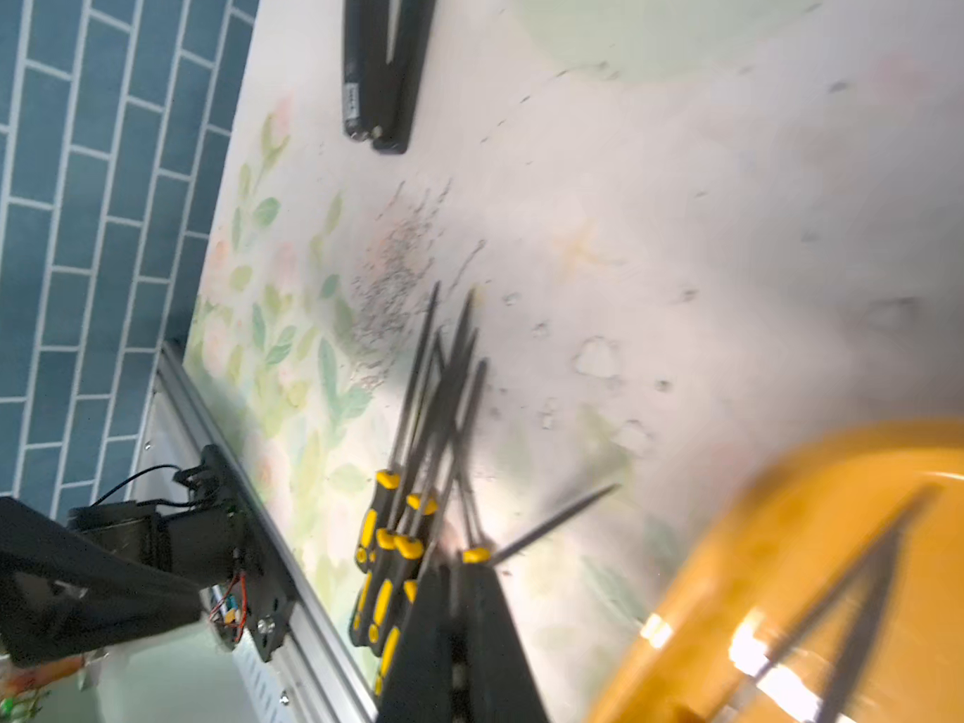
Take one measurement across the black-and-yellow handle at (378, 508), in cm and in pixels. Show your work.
Real size ~ 6.0 cm
Endpoints: (362, 570), (389, 471)
Apparent size = sqrt((389 - 362)**2 + (570 - 471)**2) = 103 px
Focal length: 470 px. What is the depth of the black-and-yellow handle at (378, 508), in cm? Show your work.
Distance from the camera = focal length * real size / apparent size = 470 * 6.0 / 103 = 27.4 cm
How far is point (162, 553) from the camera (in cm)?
36.2
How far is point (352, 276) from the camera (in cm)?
34.1
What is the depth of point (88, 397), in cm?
58.1
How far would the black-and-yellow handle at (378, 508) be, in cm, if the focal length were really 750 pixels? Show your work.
Distance from the camera = focal length * real size / apparent size = 750 * 6.0 / 103 = 43.7 cm
